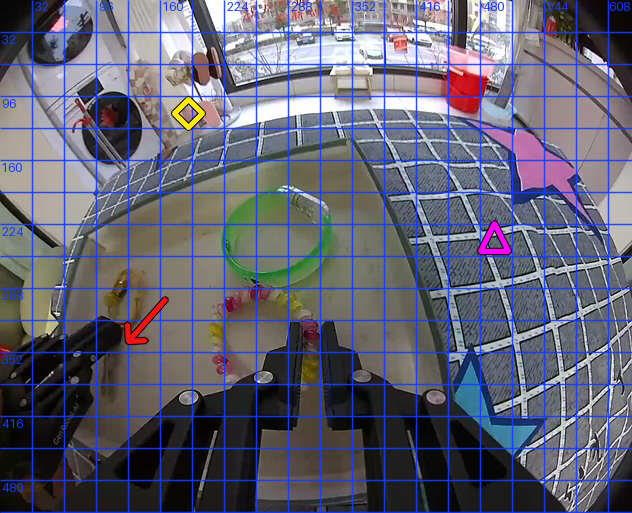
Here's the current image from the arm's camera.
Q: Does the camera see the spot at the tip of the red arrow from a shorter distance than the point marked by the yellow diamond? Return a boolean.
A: true
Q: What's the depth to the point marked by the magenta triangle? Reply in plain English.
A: Along the camera's viewing axis, the point marked by the magenta triangle is 140 millimeters out.
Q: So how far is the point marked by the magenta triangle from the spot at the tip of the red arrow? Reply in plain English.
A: The Euclidean distance from the point marked by the magenta triangle to the spot at the tip of the red arrow measures 288 millimeters.
